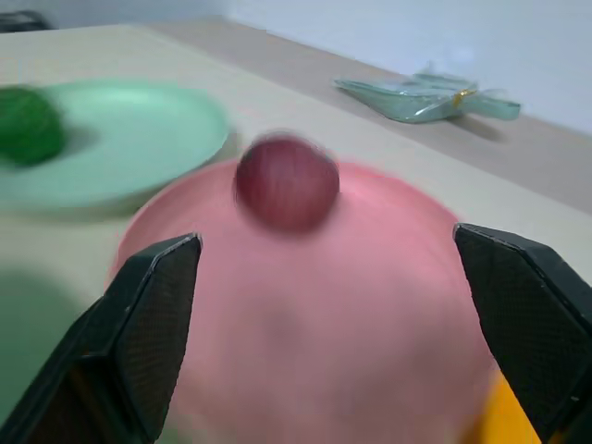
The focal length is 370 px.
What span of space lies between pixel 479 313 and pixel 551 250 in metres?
0.024

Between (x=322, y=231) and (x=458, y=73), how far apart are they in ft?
1.281

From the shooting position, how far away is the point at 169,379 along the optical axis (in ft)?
0.250

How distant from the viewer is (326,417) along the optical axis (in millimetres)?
142

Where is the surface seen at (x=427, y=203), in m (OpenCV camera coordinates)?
(0.089, -0.012, 0.239)

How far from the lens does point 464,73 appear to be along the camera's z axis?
1.591ft

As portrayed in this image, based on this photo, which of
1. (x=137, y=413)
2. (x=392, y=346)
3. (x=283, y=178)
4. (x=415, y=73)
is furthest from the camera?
(x=415, y=73)

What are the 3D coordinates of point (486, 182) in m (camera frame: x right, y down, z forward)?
(0.172, -0.035, 0.321)

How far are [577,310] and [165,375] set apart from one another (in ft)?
0.252

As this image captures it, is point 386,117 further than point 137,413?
Yes

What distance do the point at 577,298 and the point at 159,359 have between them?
7.8cm

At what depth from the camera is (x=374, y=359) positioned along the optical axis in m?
0.166

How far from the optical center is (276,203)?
0.722 ft

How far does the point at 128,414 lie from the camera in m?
0.062

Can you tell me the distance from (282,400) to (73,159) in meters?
0.237

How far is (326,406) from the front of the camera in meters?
0.145

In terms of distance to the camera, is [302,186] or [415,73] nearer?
[302,186]

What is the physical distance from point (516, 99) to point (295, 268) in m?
0.424

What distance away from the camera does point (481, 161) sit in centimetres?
35.4

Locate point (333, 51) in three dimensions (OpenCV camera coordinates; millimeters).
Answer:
(71, -287, 612)

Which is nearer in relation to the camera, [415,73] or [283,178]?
[283,178]

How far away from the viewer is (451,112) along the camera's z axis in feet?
1.418

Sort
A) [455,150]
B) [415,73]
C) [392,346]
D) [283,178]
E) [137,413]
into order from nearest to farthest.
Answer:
1. [137,413]
2. [392,346]
3. [283,178]
4. [455,150]
5. [415,73]
